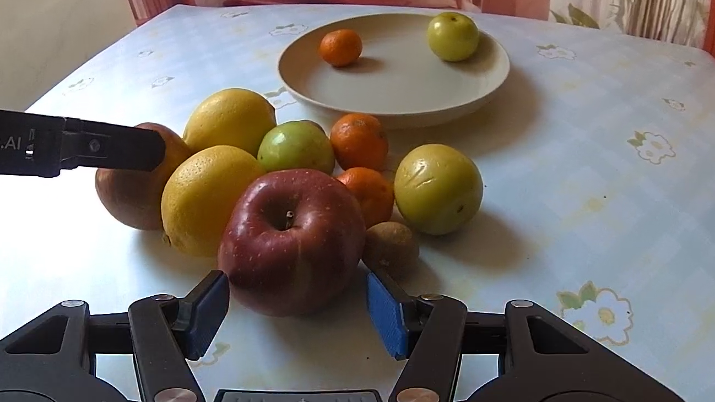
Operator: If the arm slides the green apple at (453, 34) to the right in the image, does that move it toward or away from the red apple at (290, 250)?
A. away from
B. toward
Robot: A
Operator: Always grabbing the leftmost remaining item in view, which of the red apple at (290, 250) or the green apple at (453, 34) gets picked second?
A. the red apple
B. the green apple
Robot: B
